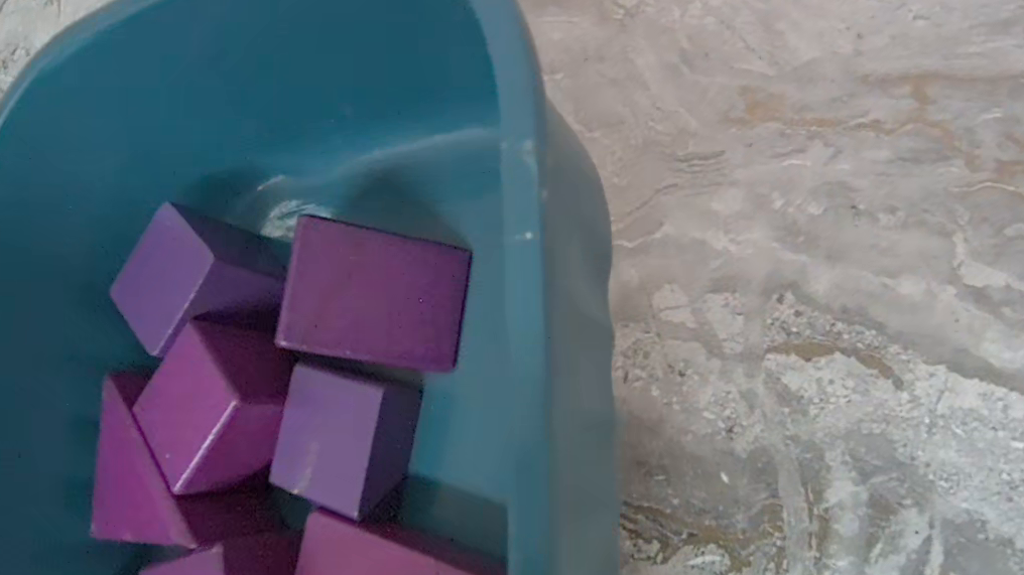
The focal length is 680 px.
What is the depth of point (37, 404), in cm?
17.6
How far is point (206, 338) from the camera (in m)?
0.170
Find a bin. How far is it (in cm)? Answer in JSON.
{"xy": [262, 43], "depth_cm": 15.8}
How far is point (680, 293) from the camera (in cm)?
23.2
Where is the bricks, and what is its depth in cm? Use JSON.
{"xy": [369, 296], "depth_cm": 16.3}
